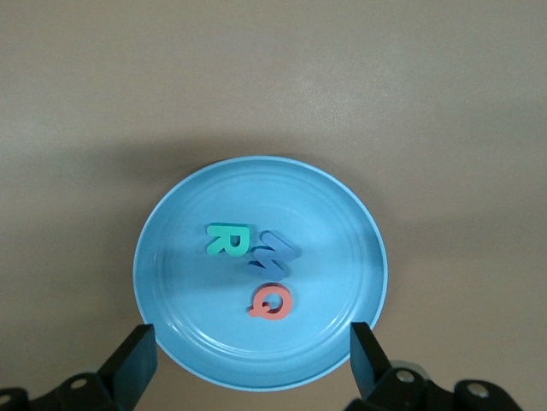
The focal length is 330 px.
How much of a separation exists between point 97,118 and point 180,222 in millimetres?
102

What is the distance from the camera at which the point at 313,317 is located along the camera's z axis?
285 millimetres

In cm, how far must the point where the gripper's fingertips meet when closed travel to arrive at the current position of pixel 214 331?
13.8

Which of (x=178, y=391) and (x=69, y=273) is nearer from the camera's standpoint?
(x=69, y=273)

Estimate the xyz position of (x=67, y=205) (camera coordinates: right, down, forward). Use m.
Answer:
(-0.169, -0.001, 0.265)

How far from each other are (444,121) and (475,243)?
4.24 inches

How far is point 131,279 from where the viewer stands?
280 mm

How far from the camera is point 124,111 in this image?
0.251 meters

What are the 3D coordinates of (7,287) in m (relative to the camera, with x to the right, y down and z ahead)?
(-0.228, 0.068, 0.279)

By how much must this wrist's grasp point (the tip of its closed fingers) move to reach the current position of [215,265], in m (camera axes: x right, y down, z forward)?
(-0.039, -0.011, 0.111)

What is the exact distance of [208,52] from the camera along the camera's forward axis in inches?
9.60

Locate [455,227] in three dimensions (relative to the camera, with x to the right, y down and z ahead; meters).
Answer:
(0.152, 0.017, 0.276)

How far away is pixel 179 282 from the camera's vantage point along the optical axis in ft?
0.901

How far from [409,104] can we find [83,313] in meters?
0.323

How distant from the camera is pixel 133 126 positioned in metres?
0.254

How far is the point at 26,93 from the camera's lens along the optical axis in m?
0.247

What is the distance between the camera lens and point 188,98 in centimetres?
25.0

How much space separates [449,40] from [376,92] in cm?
6.5

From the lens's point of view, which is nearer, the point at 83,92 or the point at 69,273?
the point at 83,92

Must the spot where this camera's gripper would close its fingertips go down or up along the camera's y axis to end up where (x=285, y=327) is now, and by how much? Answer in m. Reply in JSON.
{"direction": "down", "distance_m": 0.045}

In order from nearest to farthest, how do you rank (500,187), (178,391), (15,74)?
(15,74)
(500,187)
(178,391)

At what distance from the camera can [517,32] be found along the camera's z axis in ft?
0.805

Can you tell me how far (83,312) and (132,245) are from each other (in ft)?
0.258

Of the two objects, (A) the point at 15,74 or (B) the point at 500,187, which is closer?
(A) the point at 15,74

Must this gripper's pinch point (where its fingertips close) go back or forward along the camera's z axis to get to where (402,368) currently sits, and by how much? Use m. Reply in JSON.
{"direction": "back", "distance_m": 0.055}

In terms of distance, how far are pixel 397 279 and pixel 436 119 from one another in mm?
136

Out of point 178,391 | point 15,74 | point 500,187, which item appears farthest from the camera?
point 178,391
